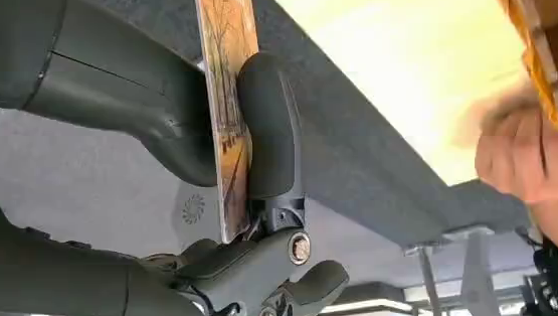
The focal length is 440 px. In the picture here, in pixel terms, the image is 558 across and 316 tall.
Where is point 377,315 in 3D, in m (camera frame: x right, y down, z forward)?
(1.085, 1.748, 4.831)

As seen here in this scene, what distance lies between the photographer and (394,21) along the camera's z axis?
30.2 cm

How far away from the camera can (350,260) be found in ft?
13.160

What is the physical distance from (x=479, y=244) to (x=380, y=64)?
3.388 metres

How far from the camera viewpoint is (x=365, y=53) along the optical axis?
1.072ft

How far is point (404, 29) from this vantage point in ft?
1.015

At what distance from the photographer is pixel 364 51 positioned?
0.325 m

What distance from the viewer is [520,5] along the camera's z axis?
0.156m

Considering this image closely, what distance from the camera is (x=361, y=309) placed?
491.7cm

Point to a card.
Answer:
(222, 58)

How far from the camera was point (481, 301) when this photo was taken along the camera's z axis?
3109mm

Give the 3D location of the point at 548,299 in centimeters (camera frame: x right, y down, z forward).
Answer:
(101.7, 53.6, 167.9)
